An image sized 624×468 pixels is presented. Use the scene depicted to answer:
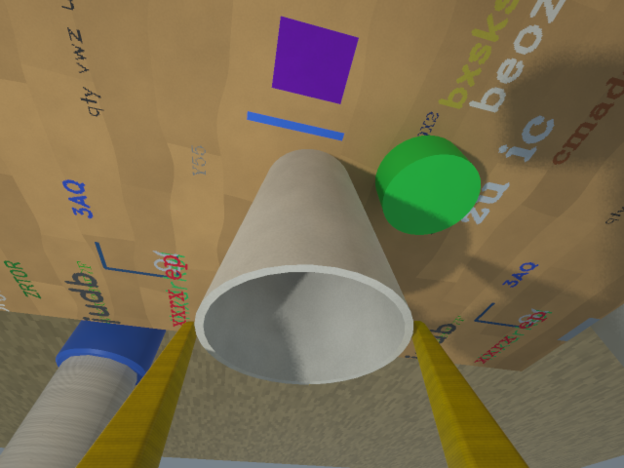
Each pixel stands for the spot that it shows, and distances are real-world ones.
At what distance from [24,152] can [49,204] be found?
38mm

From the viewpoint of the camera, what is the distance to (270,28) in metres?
0.134

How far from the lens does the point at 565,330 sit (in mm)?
297

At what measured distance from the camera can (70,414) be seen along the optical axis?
253 mm

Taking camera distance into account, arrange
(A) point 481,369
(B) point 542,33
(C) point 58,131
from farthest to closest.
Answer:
1. (A) point 481,369
2. (C) point 58,131
3. (B) point 542,33

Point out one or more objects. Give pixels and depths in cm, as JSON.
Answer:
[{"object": "cup", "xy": [305, 306], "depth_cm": 15.8}, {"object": "cylinder", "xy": [426, 185], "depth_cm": 15.8}]

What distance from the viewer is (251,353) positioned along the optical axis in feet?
0.431

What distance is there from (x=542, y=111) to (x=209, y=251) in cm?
23.1

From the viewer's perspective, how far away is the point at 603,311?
27.6 cm

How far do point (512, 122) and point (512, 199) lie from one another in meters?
0.056

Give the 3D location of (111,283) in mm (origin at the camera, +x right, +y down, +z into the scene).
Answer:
(-173, 43, 250)

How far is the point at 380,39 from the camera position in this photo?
0.137 metres

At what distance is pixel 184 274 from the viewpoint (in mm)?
243

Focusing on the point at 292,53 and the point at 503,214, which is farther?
the point at 503,214

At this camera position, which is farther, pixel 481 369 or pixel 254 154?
pixel 481 369

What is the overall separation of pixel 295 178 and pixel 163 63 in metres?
0.089

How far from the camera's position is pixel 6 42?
0.138m

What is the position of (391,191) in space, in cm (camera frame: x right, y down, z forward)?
(4.4, -2.4, 16.1)
